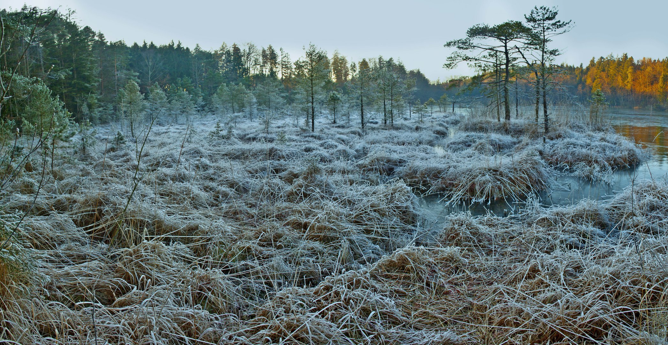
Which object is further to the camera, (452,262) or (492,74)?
(492,74)

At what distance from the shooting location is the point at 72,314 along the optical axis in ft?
6.69

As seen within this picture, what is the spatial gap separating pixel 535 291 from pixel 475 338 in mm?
649

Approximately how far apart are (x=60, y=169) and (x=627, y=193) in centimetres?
828

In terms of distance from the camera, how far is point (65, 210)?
390 cm

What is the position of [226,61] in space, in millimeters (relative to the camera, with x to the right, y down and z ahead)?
(-13255, -13707, 43594)

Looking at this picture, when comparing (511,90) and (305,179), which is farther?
(511,90)

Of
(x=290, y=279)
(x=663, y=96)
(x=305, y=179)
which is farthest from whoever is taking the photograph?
(x=663, y=96)

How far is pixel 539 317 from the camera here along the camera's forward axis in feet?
7.14

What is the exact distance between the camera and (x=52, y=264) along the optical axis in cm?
262

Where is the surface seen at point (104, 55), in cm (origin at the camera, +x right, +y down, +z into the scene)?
(-1652, -842, 2547)

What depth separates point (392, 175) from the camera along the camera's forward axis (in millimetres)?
7500

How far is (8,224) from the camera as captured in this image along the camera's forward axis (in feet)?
6.64

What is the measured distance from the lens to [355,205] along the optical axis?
4.50 metres

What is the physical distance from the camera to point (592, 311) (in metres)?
2.08

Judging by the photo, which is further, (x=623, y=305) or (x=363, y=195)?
(x=363, y=195)

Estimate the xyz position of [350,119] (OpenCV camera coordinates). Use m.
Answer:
(1.01, -3.30, 21.95)

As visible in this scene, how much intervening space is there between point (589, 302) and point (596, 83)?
4031cm

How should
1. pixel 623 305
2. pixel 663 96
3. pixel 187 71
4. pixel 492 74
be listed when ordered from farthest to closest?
pixel 187 71
pixel 663 96
pixel 492 74
pixel 623 305

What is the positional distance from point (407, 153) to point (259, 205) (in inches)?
202

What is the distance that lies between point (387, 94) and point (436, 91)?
4452 centimetres

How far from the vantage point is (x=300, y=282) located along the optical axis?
119 inches

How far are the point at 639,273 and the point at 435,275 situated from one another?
136 centimetres
